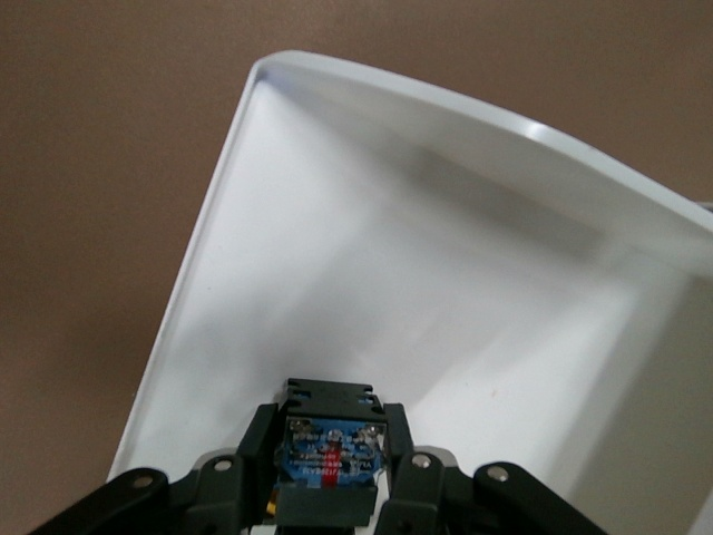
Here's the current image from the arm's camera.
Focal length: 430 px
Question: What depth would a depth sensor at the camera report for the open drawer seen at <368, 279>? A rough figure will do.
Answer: 18 cm

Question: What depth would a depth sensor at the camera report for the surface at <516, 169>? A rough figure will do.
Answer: 14 cm

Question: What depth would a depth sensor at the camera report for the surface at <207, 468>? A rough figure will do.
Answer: 11 cm

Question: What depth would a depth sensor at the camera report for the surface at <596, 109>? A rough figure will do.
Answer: 25 cm

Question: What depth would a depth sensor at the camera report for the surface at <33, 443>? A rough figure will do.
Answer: 22 cm

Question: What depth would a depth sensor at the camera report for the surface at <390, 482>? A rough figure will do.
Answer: 13 cm

